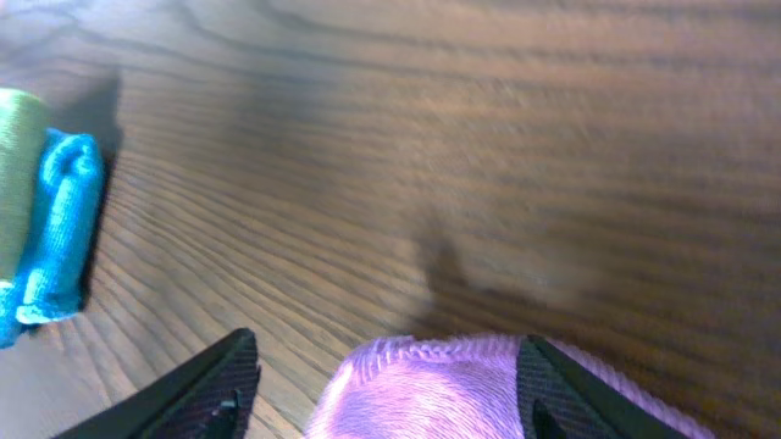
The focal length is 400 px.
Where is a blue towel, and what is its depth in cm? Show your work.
Position in the image: (42, 299)
Opposite edges: (35, 323), (70, 135)
Span in the image = sqrt((70 - 35)^2 + (323 - 135)^2) = 191 px
Real span: about 12.3 cm
Distance = focal length * real span / span in the image = 400 * 12.3 / 191 = 25.8 cm
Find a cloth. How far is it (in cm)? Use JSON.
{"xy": [22, 110], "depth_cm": 25.7}
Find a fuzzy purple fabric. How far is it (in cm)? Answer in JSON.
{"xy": [413, 389], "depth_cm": 12.2}
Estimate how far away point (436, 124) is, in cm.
14.1
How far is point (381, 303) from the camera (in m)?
0.140
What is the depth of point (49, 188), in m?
0.258
